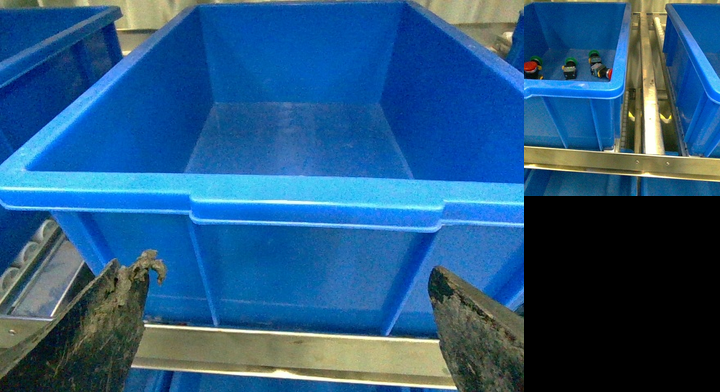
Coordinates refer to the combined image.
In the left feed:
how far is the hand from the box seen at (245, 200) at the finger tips 5.5 cm.
